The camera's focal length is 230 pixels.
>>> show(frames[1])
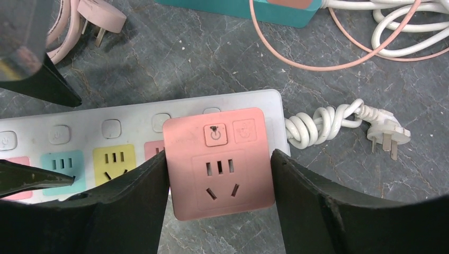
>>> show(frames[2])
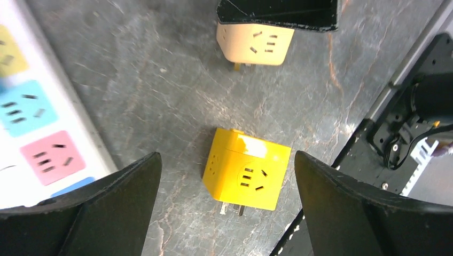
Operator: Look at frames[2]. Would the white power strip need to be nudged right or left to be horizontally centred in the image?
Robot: right
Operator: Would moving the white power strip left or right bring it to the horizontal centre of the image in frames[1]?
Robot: right
